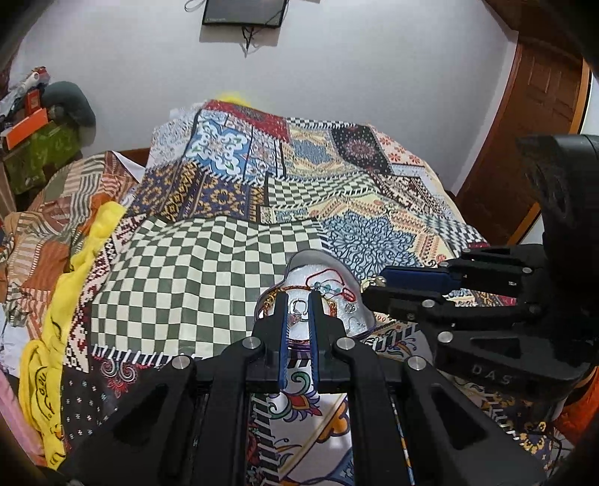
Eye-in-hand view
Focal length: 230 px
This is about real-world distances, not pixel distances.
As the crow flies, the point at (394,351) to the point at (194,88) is 1.380 metres.
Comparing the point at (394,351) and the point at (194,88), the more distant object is the point at (194,88).
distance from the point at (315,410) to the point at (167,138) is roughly 0.513 metres
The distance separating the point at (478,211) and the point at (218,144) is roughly 2.078 metres.
